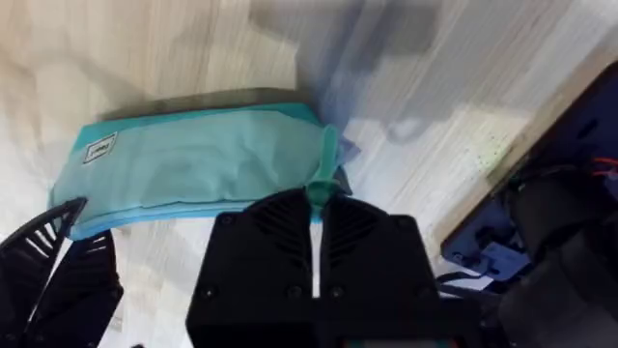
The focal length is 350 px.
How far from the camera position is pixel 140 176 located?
0.792ft

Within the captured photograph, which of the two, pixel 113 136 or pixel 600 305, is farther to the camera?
pixel 113 136

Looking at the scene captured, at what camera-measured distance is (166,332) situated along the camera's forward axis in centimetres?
50.4

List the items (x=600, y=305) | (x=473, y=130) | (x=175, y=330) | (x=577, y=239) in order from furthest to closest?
1. (x=175, y=330)
2. (x=473, y=130)
3. (x=577, y=239)
4. (x=600, y=305)

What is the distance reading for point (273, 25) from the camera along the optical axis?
24.0cm

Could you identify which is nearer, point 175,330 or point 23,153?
point 23,153

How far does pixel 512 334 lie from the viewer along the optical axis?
0.643 ft

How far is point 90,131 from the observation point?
0.950 feet

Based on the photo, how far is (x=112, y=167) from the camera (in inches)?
10.08

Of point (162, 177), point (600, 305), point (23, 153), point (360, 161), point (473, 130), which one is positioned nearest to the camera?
point (600, 305)

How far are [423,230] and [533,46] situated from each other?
17.1 centimetres

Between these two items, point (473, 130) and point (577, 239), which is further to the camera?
point (473, 130)

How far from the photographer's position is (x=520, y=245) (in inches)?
11.77

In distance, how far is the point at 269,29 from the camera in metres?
0.242

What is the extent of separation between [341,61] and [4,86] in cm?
29.1

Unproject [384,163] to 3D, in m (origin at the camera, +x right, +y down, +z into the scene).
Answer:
(0.058, -0.004, 0.288)

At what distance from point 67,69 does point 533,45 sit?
0.342 m

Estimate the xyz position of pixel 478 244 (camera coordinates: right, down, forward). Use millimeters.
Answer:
(144, 65, 308)

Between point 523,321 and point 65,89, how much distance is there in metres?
0.370

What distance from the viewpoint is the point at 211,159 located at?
233 mm

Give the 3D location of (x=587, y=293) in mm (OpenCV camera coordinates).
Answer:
(127, 58, 163)

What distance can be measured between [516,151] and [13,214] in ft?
1.703

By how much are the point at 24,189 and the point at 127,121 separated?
0.195m
